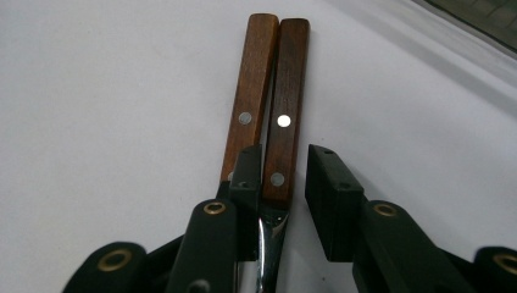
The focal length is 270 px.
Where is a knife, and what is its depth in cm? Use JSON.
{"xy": [295, 27], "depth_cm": 13.2}
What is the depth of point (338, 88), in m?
0.130
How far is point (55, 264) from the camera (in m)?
0.113
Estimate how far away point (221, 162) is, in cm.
12.3
